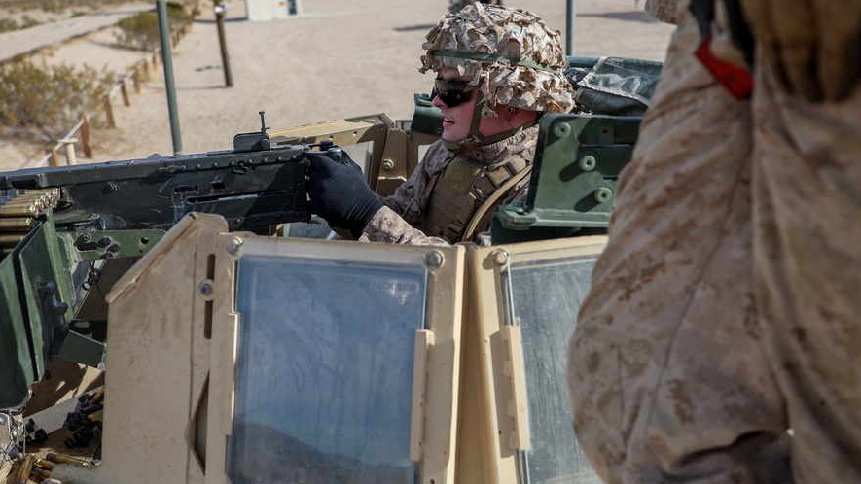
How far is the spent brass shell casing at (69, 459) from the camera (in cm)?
267.0
